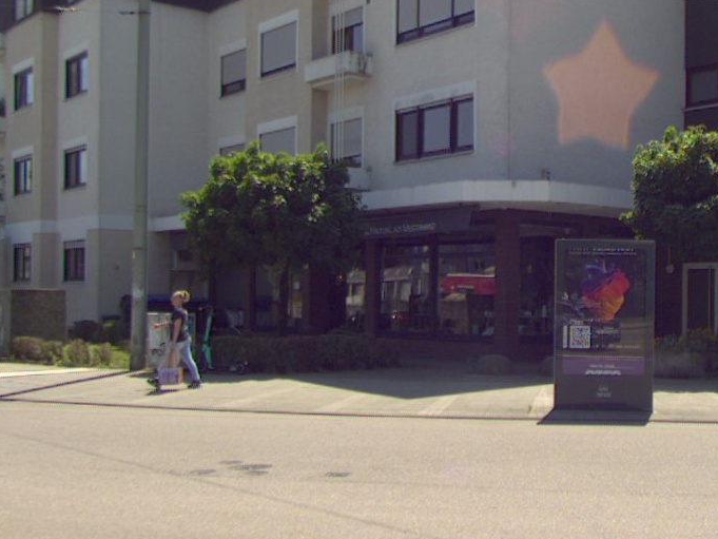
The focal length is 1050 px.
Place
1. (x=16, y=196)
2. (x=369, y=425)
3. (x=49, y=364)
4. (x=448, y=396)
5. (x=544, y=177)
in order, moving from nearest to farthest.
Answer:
(x=369, y=425) → (x=448, y=396) → (x=544, y=177) → (x=49, y=364) → (x=16, y=196)

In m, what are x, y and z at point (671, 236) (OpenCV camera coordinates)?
(5.96, -0.60, 19.43)

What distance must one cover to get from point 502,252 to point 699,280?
20.4ft

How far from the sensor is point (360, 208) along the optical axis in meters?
22.0

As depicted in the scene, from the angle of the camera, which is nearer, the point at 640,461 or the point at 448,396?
the point at 640,461

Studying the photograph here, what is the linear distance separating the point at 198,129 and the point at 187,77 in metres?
1.56

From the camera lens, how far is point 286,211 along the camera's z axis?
20.4 meters

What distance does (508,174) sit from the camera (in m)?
22.3

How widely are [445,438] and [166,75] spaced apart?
2362 cm

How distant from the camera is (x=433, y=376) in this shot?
18923 millimetres

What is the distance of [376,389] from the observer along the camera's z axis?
16962 millimetres

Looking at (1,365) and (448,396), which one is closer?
(448,396)

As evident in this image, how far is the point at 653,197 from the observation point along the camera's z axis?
1905 cm

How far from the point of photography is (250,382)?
1830 centimetres

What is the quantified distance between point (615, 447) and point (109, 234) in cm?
2345

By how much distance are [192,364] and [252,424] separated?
182 inches

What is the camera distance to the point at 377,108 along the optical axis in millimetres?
26229

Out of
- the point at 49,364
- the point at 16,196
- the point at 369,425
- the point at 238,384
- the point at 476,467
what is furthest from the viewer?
the point at 16,196

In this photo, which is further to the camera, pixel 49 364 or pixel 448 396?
pixel 49 364

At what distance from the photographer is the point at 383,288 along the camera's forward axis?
2639 cm

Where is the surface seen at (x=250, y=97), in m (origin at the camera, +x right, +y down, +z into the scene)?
(-3.00, -4.70, 30.47)

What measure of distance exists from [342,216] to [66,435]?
9.95 m

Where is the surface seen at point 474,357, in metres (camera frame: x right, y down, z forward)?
(2.59, 1.87, 23.04)
